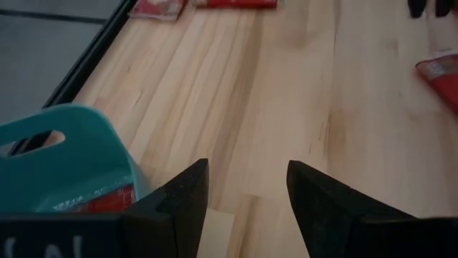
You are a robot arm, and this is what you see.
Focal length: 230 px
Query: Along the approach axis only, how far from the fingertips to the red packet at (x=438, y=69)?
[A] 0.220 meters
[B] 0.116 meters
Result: [A]
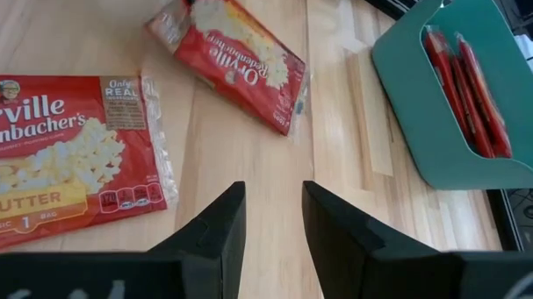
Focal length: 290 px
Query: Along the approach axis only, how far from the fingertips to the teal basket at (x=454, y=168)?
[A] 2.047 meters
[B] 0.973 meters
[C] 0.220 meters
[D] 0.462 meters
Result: [C]
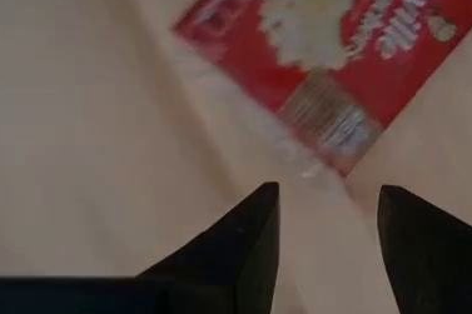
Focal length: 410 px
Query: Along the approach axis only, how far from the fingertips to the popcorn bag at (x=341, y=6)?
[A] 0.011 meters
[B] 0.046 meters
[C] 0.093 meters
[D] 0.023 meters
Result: [C]
